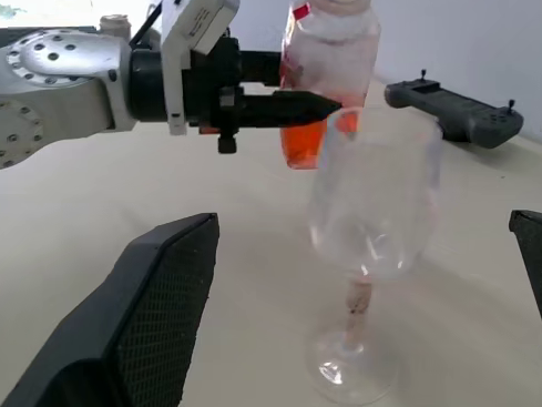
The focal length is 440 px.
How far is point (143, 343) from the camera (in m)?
0.064
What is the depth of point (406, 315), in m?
0.342
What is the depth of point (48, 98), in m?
0.260
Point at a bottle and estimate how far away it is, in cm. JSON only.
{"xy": [330, 43], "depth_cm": 28.8}
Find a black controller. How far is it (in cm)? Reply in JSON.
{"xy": [483, 124], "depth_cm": 56.7}
